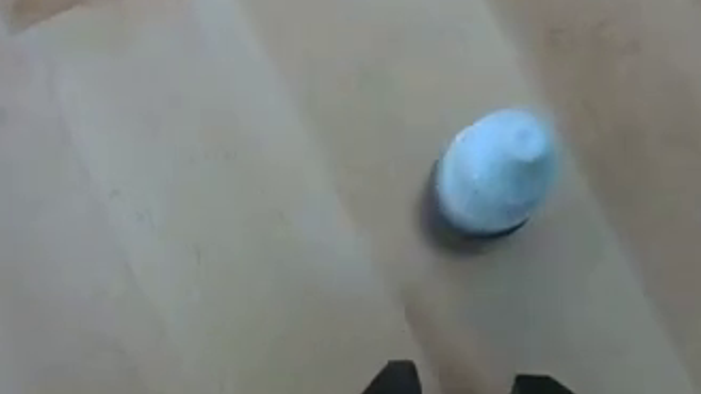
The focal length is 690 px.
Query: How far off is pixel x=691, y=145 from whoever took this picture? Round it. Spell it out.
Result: fourteen centimetres
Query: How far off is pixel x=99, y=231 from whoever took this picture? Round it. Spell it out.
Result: fourteen centimetres
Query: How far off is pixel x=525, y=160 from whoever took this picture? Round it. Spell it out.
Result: ten centimetres
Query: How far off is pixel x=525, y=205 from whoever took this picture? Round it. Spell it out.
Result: eleven centimetres
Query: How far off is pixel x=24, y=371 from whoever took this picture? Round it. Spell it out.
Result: thirteen centimetres
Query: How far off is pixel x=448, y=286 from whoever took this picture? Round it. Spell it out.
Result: fourteen centimetres
